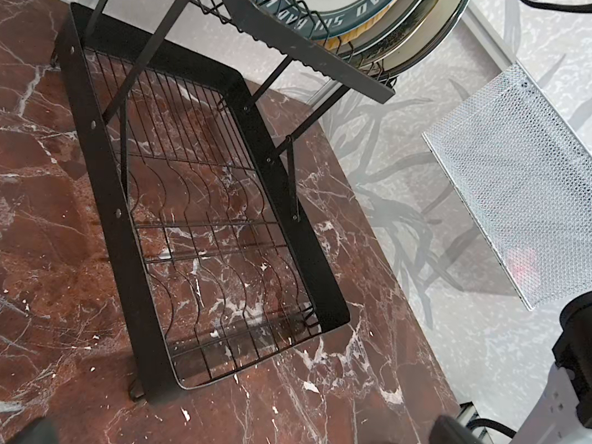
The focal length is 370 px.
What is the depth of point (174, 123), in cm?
55.2
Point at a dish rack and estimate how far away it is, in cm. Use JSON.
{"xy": [229, 290], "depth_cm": 46.6}
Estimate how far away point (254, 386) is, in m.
0.422
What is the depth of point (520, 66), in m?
0.641
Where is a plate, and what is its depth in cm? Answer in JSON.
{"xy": [443, 17], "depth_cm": 35.8}
